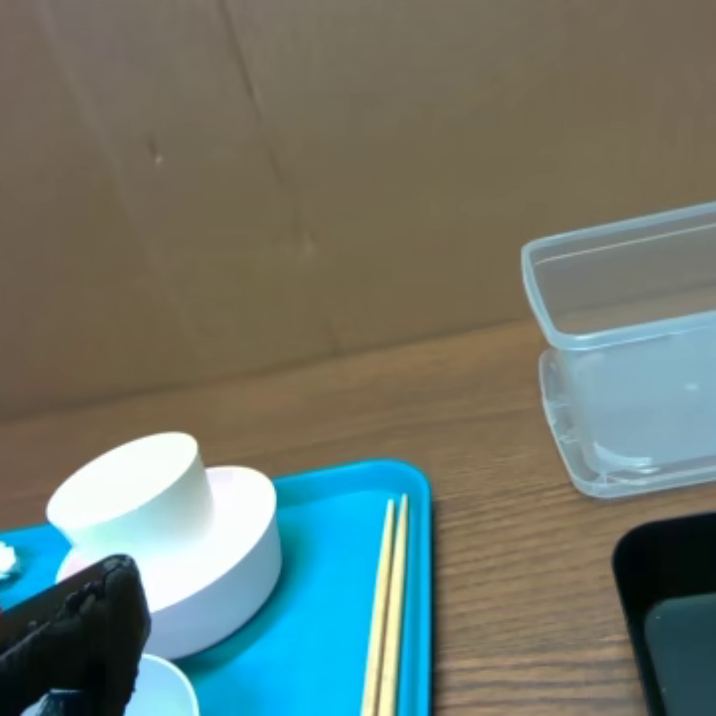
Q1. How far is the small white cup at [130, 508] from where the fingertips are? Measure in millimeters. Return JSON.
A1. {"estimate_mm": 268}

